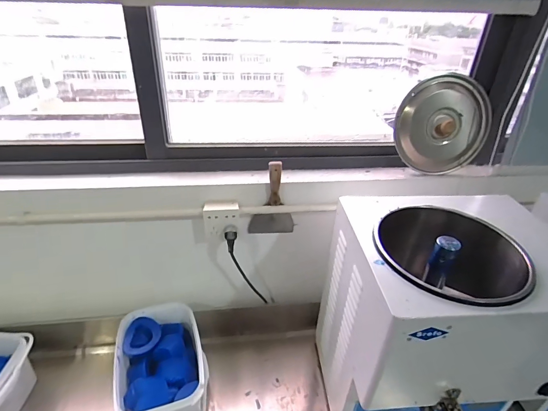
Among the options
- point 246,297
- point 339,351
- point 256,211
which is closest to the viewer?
point 339,351

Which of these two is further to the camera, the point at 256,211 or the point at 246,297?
the point at 246,297

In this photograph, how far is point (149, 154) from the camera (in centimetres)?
84.2

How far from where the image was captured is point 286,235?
1.019 m

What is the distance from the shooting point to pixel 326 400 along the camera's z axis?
0.894 meters

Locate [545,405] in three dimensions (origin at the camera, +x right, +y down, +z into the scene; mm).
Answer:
(706, 518, 862)

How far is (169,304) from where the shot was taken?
993 millimetres

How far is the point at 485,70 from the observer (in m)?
0.911

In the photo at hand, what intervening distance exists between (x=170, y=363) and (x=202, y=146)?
1.835ft

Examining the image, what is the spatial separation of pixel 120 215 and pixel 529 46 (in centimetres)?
107.5

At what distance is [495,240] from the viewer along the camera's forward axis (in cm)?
64.7

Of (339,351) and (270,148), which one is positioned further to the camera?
(270,148)

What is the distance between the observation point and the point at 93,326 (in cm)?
99.4

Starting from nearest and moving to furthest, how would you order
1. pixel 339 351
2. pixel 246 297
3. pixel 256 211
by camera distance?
pixel 339 351 → pixel 256 211 → pixel 246 297

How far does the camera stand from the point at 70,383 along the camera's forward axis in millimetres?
935

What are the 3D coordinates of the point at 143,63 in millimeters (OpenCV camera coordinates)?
(-291, -316, 740)

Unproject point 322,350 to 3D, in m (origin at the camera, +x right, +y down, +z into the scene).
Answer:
(0.137, 0.408, 0.935)

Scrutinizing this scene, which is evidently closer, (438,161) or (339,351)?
(339,351)

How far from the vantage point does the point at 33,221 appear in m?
0.792

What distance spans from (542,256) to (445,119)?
1.286 ft

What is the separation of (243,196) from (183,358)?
1.446 ft

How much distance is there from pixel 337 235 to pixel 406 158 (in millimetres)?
327

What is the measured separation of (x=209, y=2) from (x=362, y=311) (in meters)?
0.690
